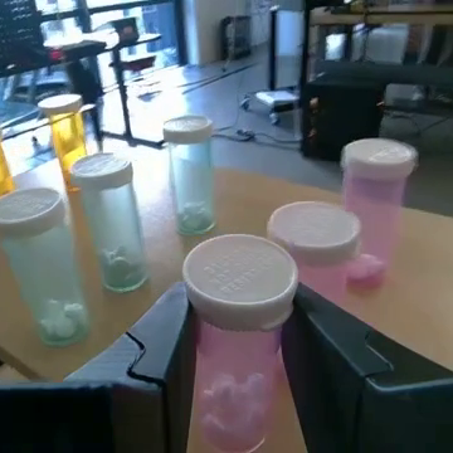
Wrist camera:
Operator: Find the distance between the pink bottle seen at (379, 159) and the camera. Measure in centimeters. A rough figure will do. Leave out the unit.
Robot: 16
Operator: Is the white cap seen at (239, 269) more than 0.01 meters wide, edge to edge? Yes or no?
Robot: yes
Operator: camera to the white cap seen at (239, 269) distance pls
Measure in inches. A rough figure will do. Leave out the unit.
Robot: 4
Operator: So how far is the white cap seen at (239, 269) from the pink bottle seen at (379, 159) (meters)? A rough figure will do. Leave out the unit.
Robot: 0.09
